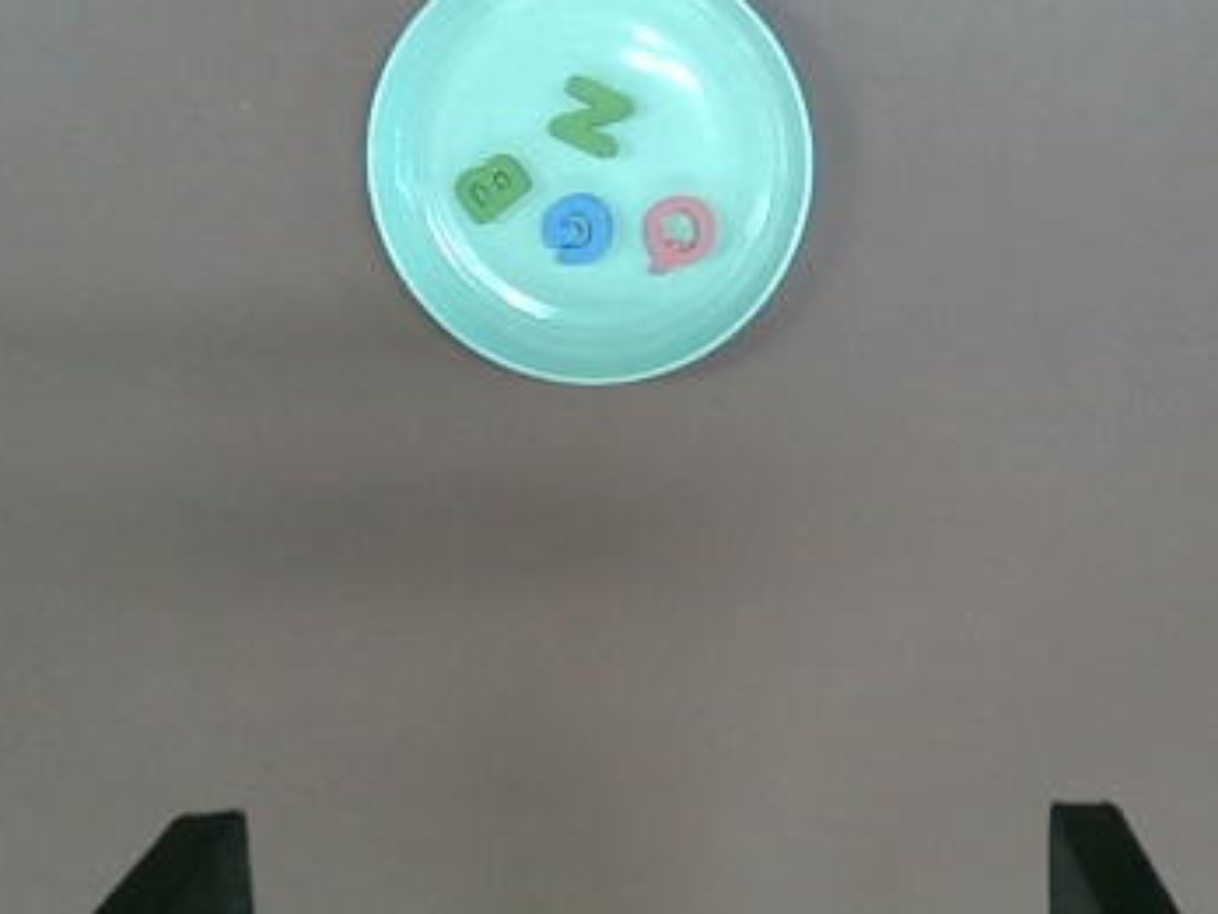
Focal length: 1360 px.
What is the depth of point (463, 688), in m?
0.674
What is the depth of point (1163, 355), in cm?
63.7
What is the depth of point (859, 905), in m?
0.691
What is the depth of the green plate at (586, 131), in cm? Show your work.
Physical size: about 19.6 cm
Opposite edges: (369, 161), (810, 161)
Size in the image = 810 - 369 = 441 px
Distance from the camera = focal length * physical size / size in the image = 1360 * 19.6 / 441 = 60.4 cm
